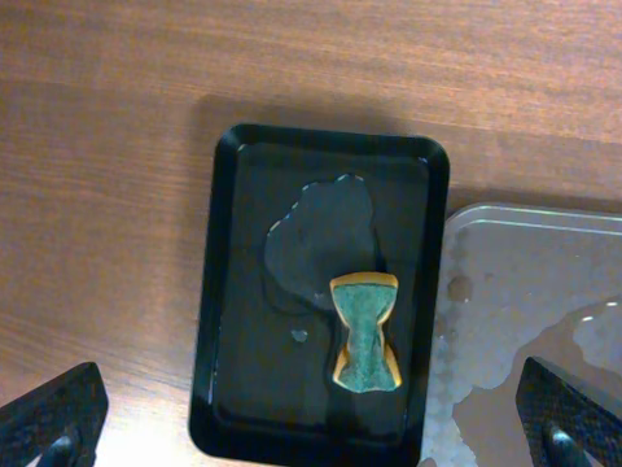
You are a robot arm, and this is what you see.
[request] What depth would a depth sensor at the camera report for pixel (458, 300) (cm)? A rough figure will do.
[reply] 36 centimeters
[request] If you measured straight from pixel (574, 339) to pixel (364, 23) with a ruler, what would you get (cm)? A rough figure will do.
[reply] 33 centimeters
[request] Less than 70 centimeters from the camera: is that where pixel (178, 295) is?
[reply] yes
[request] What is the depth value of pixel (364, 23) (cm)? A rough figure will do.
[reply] 38 centimeters
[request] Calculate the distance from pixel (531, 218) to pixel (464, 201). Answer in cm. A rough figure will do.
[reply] 6 centimeters
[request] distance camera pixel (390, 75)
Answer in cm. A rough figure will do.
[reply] 37 centimeters
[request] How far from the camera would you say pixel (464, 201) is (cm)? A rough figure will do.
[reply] 36 centimeters
